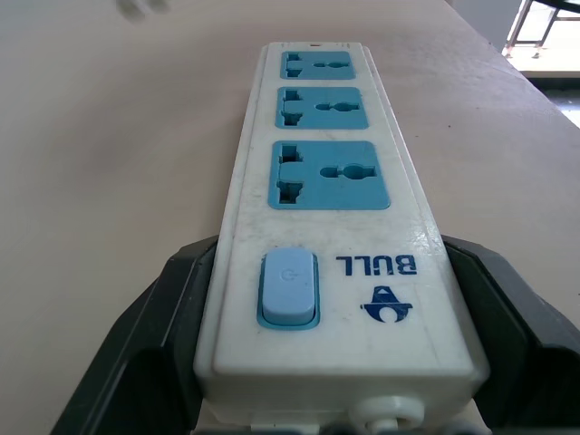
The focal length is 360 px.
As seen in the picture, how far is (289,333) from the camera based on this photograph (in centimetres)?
6.9

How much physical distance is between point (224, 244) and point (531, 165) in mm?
148

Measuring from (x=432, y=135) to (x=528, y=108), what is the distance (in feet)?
0.234

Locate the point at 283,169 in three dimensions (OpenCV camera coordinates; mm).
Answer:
(-2, -15, 108)

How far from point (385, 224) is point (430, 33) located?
0.246 meters

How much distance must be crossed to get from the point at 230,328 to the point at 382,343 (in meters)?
0.029

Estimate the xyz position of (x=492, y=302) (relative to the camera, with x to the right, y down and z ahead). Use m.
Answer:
(0.038, 0.016, 0.067)

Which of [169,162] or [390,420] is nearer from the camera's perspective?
[390,420]

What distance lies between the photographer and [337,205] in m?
0.095

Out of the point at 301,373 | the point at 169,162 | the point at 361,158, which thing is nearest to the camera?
the point at 301,373

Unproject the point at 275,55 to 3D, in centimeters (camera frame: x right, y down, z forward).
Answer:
(-0.7, -8.1, 17.6)

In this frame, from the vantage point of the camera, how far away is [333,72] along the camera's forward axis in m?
0.159

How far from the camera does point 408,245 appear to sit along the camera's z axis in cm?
8.4

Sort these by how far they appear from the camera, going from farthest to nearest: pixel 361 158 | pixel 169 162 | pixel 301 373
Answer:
pixel 169 162, pixel 361 158, pixel 301 373

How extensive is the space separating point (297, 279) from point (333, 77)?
111 millimetres

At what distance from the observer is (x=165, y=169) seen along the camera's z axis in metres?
0.153

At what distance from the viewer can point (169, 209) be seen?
0.444 ft

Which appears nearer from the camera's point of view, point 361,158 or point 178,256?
point 178,256

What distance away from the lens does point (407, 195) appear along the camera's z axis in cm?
9.8

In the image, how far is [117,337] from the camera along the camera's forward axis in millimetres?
60

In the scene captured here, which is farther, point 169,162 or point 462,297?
point 169,162

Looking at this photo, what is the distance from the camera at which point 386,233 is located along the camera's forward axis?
0.087 m

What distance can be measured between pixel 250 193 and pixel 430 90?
0.519ft
